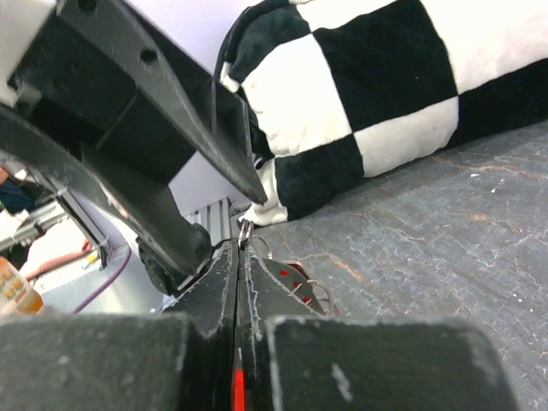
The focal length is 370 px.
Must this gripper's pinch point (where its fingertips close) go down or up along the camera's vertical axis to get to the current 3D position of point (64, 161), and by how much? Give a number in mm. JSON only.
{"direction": "up", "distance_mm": 39}

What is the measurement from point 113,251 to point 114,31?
0.73m

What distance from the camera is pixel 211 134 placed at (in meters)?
0.17

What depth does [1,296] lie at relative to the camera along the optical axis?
0.64 meters

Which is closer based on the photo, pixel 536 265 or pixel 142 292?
pixel 536 265

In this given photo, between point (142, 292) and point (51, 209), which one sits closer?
point (142, 292)

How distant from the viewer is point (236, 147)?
0.19m

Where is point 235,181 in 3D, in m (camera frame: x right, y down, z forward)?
(-0.016, -0.010, 0.156)

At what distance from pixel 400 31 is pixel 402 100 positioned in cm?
9.1

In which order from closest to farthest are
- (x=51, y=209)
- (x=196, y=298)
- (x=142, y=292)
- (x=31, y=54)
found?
(x=196, y=298), (x=31, y=54), (x=142, y=292), (x=51, y=209)

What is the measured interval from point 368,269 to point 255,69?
13.25 inches

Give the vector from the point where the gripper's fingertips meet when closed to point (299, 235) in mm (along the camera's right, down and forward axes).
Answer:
(53, 31, 449)

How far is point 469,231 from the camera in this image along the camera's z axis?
472mm

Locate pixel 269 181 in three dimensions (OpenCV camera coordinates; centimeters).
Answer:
(-1.0, -4.2, 63.3)

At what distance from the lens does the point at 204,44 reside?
2.177 ft

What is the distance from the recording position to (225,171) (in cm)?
15.6

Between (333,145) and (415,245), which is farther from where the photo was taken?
(333,145)

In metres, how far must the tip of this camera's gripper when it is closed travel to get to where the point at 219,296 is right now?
0.06

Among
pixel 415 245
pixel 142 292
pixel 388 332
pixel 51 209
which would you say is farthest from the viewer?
pixel 51 209

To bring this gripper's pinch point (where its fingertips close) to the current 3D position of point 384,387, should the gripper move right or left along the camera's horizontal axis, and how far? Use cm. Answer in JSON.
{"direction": "right", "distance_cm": 2.3}

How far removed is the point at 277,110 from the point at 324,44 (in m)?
0.11

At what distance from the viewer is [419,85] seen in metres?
0.52

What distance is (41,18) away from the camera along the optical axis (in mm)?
157

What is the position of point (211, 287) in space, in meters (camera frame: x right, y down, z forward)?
(-0.016, 0.021, 0.094)

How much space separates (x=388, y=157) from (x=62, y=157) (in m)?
0.50

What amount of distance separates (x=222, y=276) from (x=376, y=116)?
483mm

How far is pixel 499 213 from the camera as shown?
0.48m
